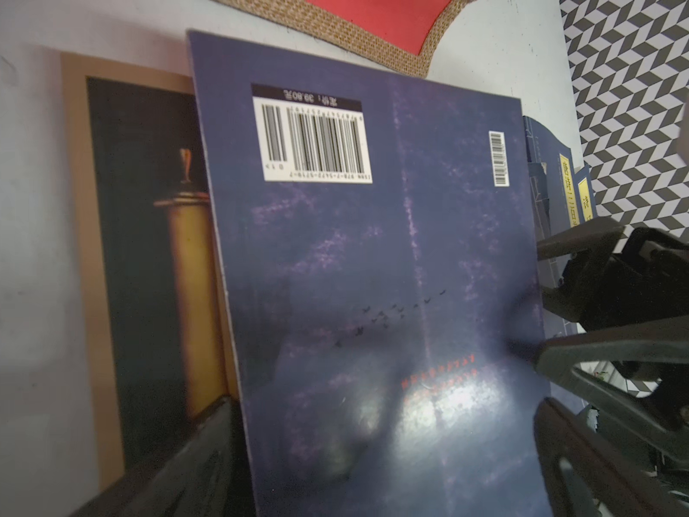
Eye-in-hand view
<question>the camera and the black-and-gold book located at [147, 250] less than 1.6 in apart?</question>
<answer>no</answer>
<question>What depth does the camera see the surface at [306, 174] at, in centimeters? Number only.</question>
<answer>10.6</answer>
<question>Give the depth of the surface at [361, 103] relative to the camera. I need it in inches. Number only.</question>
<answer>4.7</answer>
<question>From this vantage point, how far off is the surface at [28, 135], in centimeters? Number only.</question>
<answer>9.5</answer>
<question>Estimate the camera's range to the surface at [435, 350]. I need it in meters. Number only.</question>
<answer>0.122</answer>
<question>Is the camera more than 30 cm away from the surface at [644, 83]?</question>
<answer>yes</answer>
